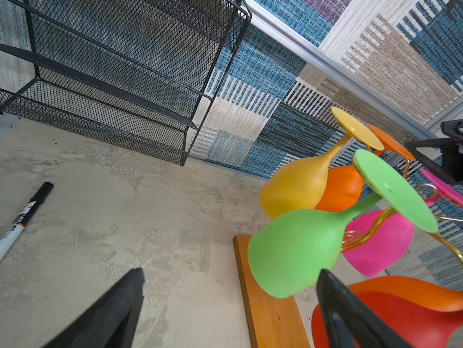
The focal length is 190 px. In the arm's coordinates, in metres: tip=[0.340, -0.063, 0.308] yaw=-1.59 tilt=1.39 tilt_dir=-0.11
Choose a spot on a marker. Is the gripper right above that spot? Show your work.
Marker: at (13, 229)
Spot straight below the gripper: below the picture
Error right in the picture ≈ -0.218 m
Error up in the picture ≈ 0.134 m
Picture right, in the arm's axes = (cos(yaw), sin(yaw)) = (cos(-1.59), sin(-1.59)) = (-0.019, -1.000)
Picture up, in the arm's axes = (-sin(yaw), cos(yaw)) = (1.000, -0.019)
Move = error right · picture right + error up · picture up = -0.218 · (-0.019, -1.000) + 0.134 · (1.000, -0.019) = (0.138, 0.215) m
New position = tip + move = (0.340, -0.063) + (0.138, 0.215) = (0.478, 0.152) m
Length of the move = √(0.138² + 0.215²) = 0.255 m
Lined up (within 0.02 m)? 0.255 ≥ 0.02, so no
